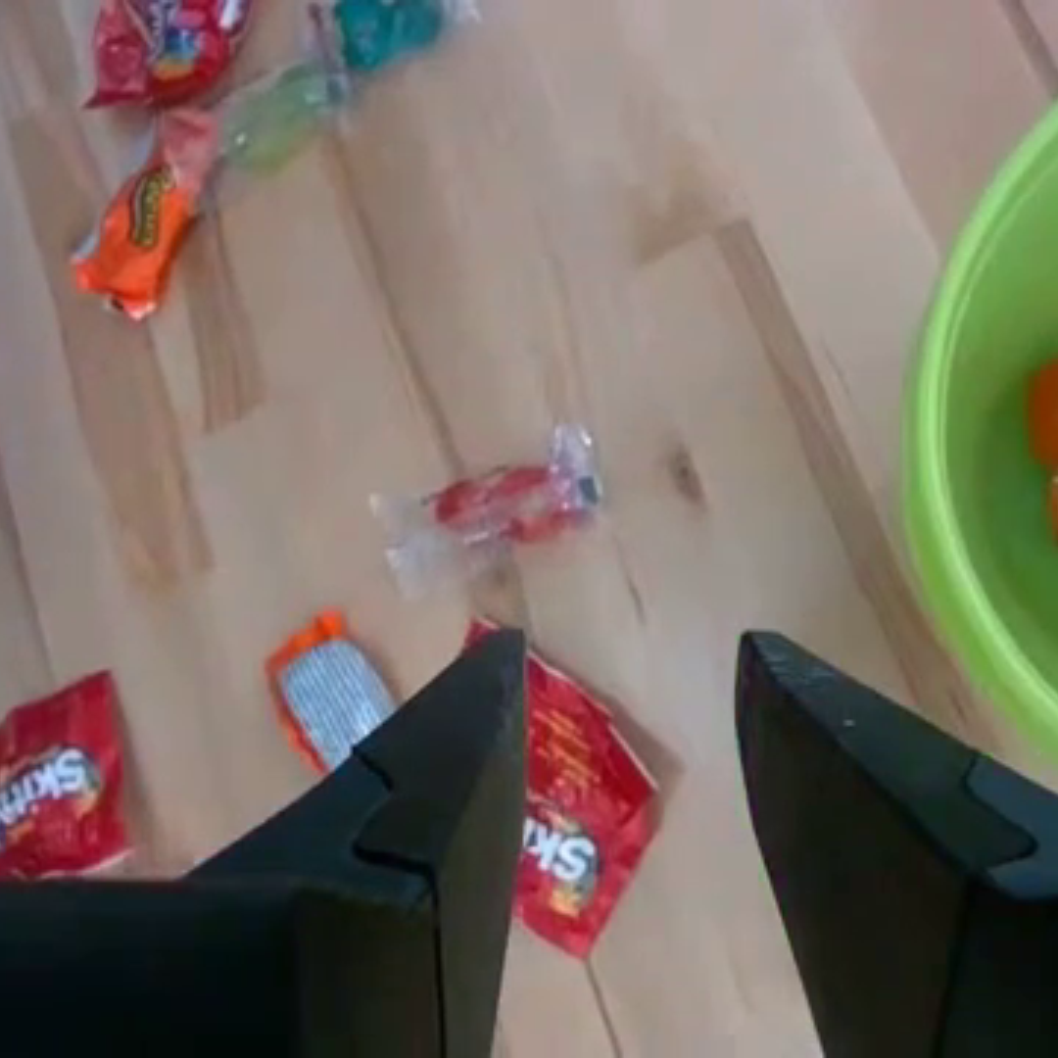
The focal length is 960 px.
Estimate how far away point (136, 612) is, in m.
0.360
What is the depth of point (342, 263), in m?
0.341
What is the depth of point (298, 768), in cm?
33.1
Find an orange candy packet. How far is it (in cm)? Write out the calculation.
Pixel: (130, 251)
Opposite edges: (106, 296), (212, 119)
Span in the image = sqrt((212 - 106)^2 + (296 - 119)^2) = 206 px
Real span: about 7.7 cm
Distance = focal length * real span / span in the image = 960 * 7.7 / 206 = 35.9 cm
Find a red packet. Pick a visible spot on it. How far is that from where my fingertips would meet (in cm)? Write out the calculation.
Where the fingertips would meet: pixel (658, 686), depth: about 10.9 cm
Red packet: pixel (586, 777), depth: about 28.9 cm
Ahead = object depth - fingertip depth = 28.9 - 10.9 = 18.0 cm
Right of the fingertips: about -0.4 cm
Down from the fingertips: about 5.8 cm
Distance = sqrt(ahead^2 + right^2 + down^2) = sqrt(18.0^2 + (-0.4)^2 + 5.8^2) = 18.9 cm
